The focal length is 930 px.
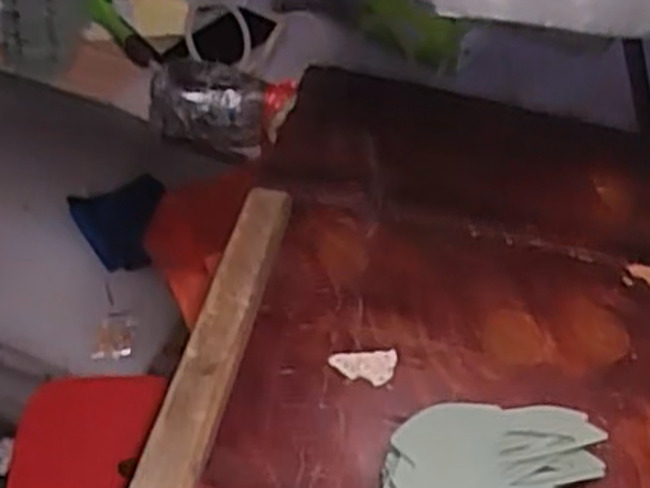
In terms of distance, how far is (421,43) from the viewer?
4.068 ft

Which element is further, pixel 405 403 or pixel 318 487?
pixel 405 403

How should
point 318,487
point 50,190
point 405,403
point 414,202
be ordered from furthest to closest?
point 50,190, point 414,202, point 405,403, point 318,487

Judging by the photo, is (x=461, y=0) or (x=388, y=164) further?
(x=388, y=164)

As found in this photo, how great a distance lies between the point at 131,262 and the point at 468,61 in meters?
0.617

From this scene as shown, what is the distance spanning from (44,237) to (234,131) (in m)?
0.711

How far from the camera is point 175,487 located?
51.4 centimetres

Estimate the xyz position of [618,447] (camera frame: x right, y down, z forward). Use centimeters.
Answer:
(18.4, 12.8, 58.4)

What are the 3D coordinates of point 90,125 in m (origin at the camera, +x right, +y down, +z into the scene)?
(-0.365, -0.185, 1.447)

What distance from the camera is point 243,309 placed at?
609 mm

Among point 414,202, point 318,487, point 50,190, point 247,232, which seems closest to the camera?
point 318,487

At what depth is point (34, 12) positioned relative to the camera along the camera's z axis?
105.1cm

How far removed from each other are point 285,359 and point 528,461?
0.167 meters

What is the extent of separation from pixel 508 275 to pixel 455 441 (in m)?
0.187

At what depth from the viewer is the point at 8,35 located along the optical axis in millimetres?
1099

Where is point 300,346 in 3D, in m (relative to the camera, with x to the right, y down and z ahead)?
(-0.016, 0.068, 0.623)

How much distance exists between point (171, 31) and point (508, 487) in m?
0.824

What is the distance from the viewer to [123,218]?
1.473m

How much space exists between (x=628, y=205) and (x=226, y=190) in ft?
1.475

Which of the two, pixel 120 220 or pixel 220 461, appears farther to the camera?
pixel 120 220

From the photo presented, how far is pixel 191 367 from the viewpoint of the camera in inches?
22.64

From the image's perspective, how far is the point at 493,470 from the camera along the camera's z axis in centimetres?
55.2

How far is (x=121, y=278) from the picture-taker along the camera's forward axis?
1467 millimetres
